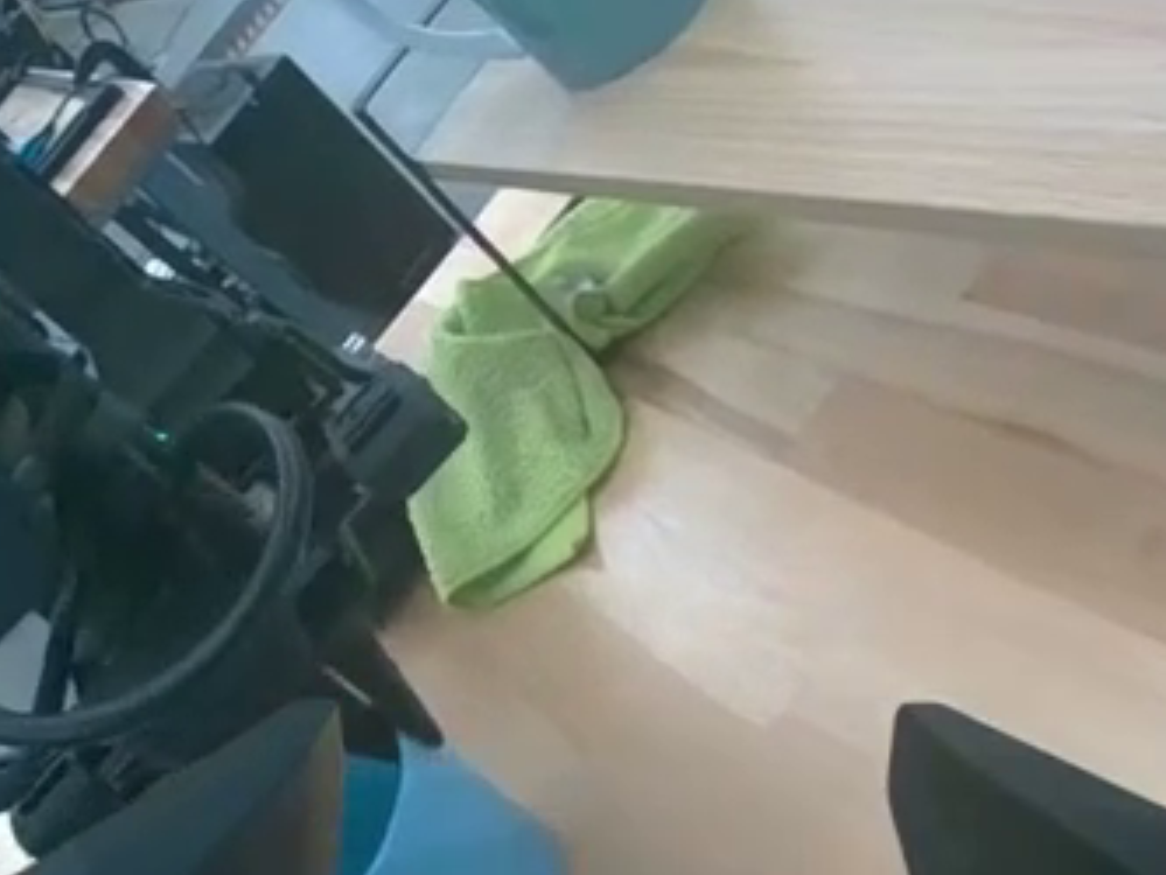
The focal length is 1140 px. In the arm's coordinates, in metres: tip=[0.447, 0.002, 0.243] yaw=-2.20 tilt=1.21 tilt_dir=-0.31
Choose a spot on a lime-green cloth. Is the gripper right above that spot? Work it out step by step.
Lime-green cloth: pixel (540, 407)
Spot straight below the gripper: below the picture
Gap right in the picture ~ -0.174 m
Gap up in the picture ~ 0.358 m
Picture right, in the arm's axes = (cos(yaw), sin(yaw)) = (cos(-2.20), sin(-2.20)) = (-0.589, -0.808)
Picture up, in the arm's axes = (-sin(yaw), cos(yaw)) = (0.808, -0.589)
Move = gap right * picture right + gap up * picture up = -0.174 * (-0.589, -0.808) + 0.358 * (0.808, -0.589) = (0.392, -0.070) m
Target = tip + move = (0.447, 0.002) + (0.392, -0.070) = (0.839, -0.068) m
Length of the move = sqrt(0.392**2 + (-0.070)**2) = 0.398 m
Lined up (within 0.02 m)? 0.398 >= 0.02, so no
